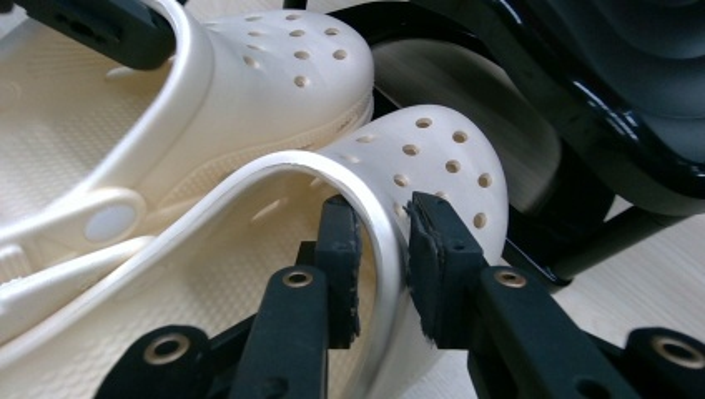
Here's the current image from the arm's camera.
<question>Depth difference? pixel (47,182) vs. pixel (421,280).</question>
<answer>approximately 7.9 cm</answer>
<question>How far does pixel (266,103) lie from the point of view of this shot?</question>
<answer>approximately 15.0 cm</answer>
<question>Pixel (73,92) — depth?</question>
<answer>approximately 15.9 cm</answer>
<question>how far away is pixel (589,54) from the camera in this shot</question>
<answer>approximately 15.3 cm</answer>
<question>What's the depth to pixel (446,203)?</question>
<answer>approximately 9.6 cm</answer>
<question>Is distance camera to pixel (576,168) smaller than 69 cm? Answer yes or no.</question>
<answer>yes</answer>
